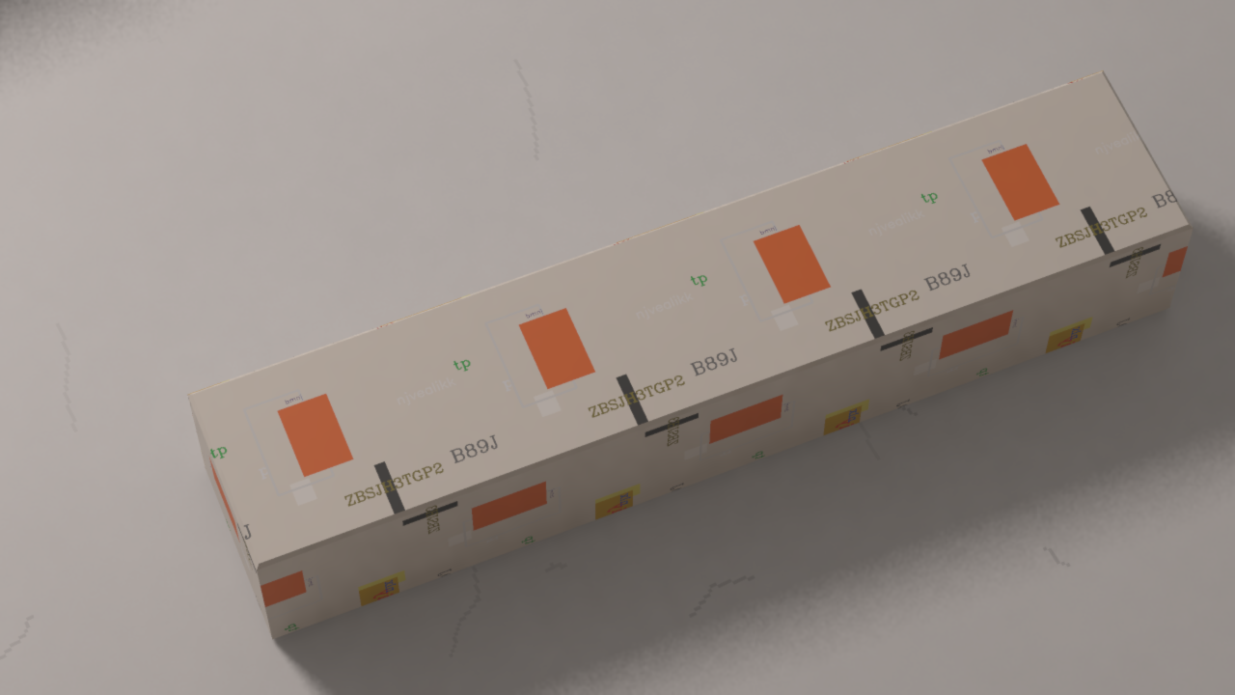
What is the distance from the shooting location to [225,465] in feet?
2.15

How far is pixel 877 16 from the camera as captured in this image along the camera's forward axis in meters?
0.75

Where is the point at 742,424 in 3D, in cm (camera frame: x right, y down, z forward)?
(2.5, 1.6, 67.6)

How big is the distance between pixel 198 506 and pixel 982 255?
0.555ft

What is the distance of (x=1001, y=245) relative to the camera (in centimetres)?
67.9

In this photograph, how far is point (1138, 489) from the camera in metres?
0.69

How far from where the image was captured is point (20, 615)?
678mm

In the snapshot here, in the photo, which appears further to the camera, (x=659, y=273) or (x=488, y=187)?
(x=488, y=187)

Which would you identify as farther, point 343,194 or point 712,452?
point 343,194

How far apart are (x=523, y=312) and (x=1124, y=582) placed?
135 millimetres

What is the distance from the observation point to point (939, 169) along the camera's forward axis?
687 mm

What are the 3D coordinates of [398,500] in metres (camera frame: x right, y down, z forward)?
(-0.043, 0.030, 0.651)

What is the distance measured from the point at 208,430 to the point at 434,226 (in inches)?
3.41

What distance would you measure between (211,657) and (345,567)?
0.121 ft

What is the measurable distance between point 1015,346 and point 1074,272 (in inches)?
1.02

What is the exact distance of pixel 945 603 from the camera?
2.227 ft

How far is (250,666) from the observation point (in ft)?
2.21

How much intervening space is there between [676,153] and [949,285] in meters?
0.08

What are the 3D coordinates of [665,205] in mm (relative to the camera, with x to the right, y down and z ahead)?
(10, -31, 724)

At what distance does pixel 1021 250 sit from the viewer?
26.70 inches
